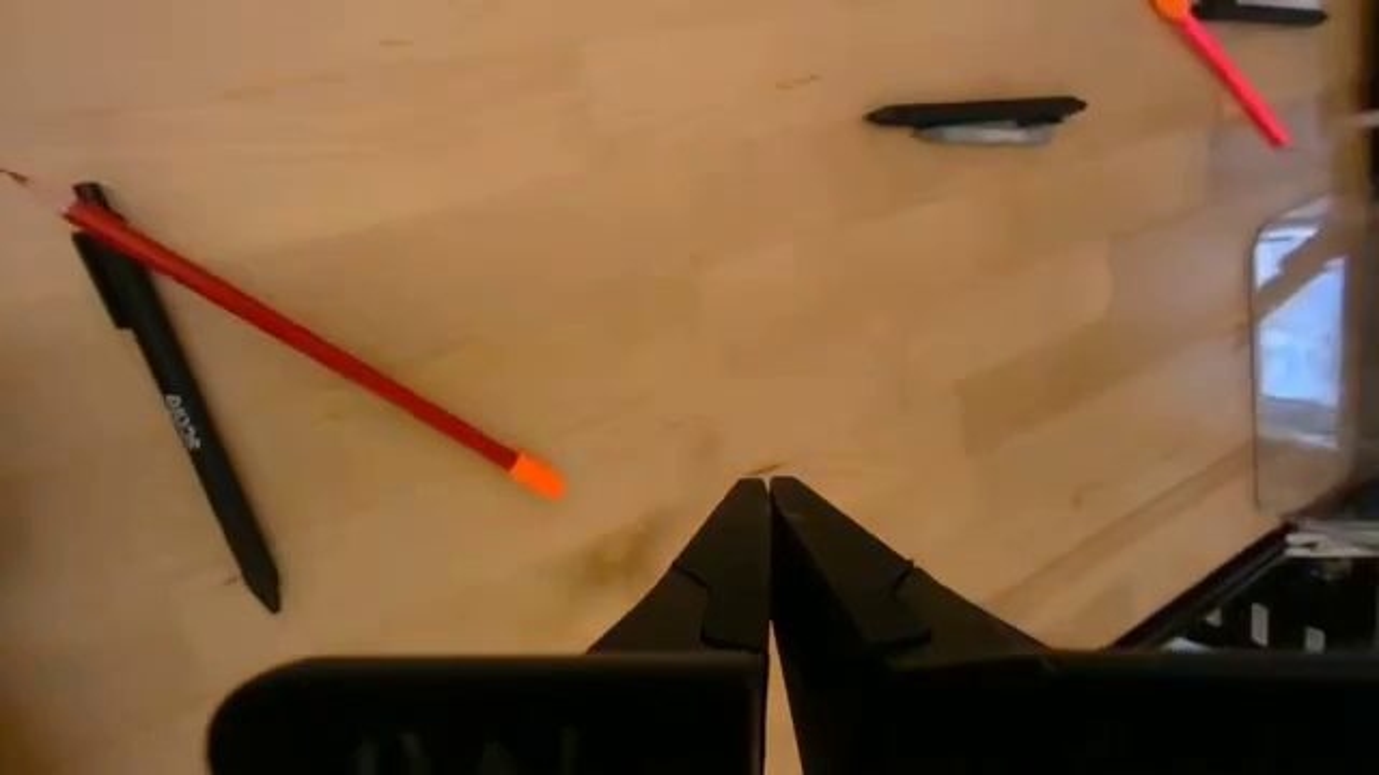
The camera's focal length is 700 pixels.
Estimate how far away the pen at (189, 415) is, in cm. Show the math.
Real size ≈ 12.4 cm
Opposite edges: (105, 246), (279, 595)
Size in the image = sqrt((279 - 105)^2 + (595 - 246)^2) = 390 px
Distance from the camera = focal length * real size / size in the image = 700 * 12.4 / 390 = 22.3 cm
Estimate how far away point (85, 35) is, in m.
0.199
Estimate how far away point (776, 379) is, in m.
0.324
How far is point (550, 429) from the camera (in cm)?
28.1
